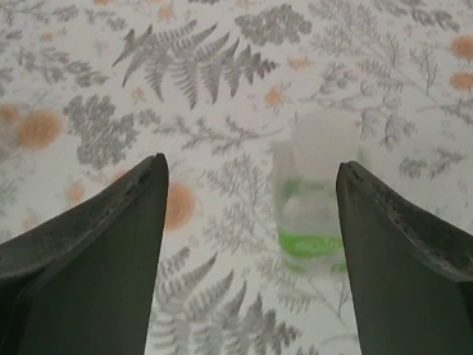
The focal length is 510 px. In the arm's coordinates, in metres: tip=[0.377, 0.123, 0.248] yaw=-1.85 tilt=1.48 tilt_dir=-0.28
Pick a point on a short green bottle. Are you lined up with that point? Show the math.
Short green bottle: at (309, 199)
Going straight down, the gripper lands at: (281, 334)
Gap right in the picture ≈ 0.020 m
Gap up in the picture ≈ 0.041 m
Picture right, in the arm's axes = (cos(yaw), sin(yaw)) = (cos(-1.85), sin(-1.85)) = (-0.276, -0.961)
Picture up, in the arm's axes = (-sin(yaw), cos(yaw)) = (0.961, -0.276)
Move = gap right × picture right + gap up × picture up = 0.020 × (-0.276, -0.961) + 0.041 × (0.961, -0.276) = (0.034, -0.031) m
Goal = tip + move = (0.377, 0.123) + (0.034, -0.031) = (0.411, 0.092) m
Length of the move = √(0.034² + (-0.031)²) = 0.046 m
Lined up (within 0.02 m)? 0.046 ≥ 0.02, so no
